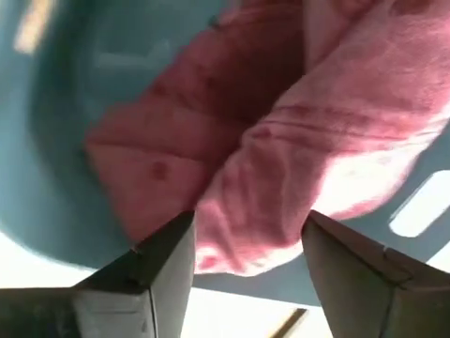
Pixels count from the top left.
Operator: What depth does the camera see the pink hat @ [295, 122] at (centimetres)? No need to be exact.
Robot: Its depth is about 11 centimetres.
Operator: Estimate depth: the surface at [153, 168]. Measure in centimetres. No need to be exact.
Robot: Close to 16 centimetres.
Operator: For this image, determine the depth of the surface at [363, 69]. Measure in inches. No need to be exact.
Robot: I'd estimate 4 inches.
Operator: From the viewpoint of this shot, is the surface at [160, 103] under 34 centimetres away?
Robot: Yes
